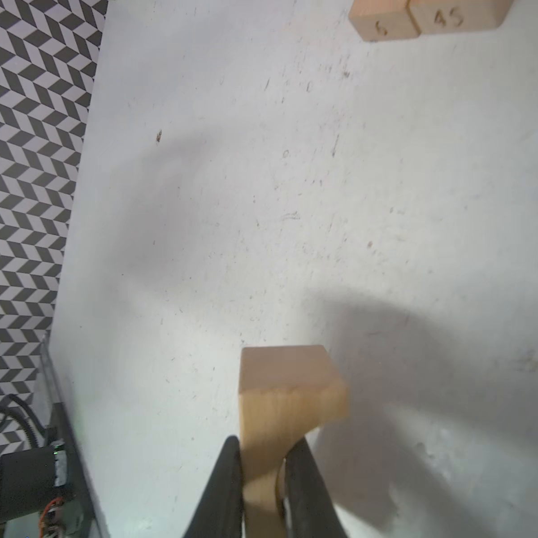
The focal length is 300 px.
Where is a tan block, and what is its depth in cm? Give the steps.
Location: (381, 19)
Endpoints: (350, 20), (412, 20)
Apparent size = 412 - 350 = 62 px
True size: about 2.1 cm
Distance from the camera = focal length * true size / apparent size = 300 * 2.1 / 62 = 10.2 cm
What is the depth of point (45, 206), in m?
0.554
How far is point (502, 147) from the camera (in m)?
0.082
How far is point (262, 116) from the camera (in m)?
0.157
